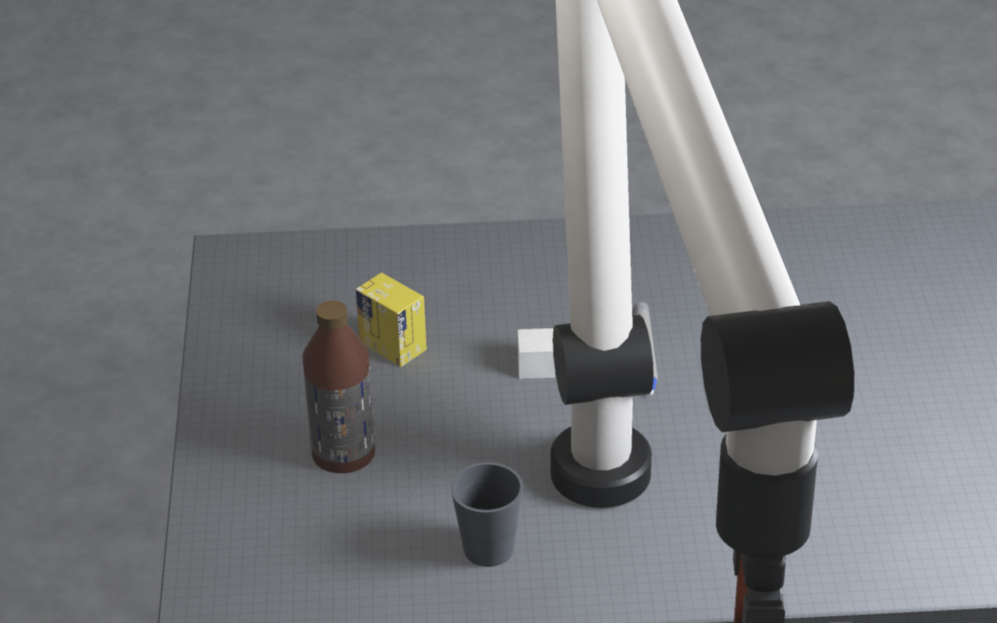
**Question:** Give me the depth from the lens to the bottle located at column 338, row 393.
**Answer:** The camera is separated from the bottle located at column 338, row 393 by 2.14 meters.

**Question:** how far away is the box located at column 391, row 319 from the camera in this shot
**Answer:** Seen from the camera, the box located at column 391, row 319 lies at a depth of 2.30 meters.

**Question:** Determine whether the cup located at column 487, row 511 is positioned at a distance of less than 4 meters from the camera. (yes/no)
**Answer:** Yes

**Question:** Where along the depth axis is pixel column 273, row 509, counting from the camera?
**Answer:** The depth of pixel column 273, row 509 is 2.17 meters.

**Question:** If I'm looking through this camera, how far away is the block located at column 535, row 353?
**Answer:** The block located at column 535, row 353 appears at a camera distance of 2.30 meters.

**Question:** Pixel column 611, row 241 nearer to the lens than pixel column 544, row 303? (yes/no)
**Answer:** Yes

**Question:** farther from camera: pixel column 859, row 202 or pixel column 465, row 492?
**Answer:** For pixel column 859, row 202 versus pixel column 465, row 492, the deeper object is pixel column 859, row 202.

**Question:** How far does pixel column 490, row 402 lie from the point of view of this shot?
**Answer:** By my estimate, pixel column 490, row 402 is 2.29 meters from the camera.

